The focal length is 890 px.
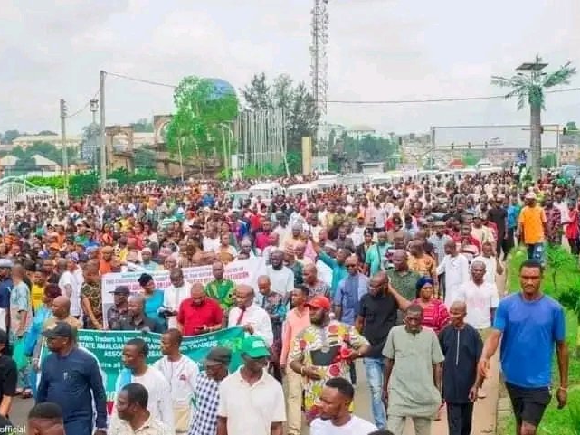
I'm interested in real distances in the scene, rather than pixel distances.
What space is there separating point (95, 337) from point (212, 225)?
8.53 meters

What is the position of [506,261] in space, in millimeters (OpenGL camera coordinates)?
(4671, -958, -19189)

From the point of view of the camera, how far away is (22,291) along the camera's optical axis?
10247 millimetres

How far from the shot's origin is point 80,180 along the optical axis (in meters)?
57.2

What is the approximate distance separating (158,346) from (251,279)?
3446 millimetres

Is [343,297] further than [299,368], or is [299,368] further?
[343,297]

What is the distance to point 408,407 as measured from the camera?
6.99m

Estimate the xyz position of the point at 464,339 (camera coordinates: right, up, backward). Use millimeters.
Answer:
(1449, -1013, -7368)

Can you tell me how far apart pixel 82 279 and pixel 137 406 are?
6.44 m

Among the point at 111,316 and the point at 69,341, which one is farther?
the point at 111,316

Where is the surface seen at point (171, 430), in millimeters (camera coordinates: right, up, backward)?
(-818, -1468, -6126)

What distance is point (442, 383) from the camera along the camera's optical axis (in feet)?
24.3

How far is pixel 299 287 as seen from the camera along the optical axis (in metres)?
9.01

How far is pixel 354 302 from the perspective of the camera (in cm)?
966

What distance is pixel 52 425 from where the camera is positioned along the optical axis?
16.0ft

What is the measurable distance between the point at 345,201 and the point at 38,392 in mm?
22150

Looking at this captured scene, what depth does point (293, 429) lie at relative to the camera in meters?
8.04

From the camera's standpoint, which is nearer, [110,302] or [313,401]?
[313,401]

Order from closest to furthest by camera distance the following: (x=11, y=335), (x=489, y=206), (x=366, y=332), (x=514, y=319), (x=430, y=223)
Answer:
(x=514, y=319) → (x=366, y=332) → (x=11, y=335) → (x=430, y=223) → (x=489, y=206)

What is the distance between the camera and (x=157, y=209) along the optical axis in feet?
99.7

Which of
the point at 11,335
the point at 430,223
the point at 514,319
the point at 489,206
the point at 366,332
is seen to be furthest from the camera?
the point at 489,206

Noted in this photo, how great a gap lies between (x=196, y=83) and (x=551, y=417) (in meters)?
72.7

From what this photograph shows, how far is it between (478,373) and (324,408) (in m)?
2.49
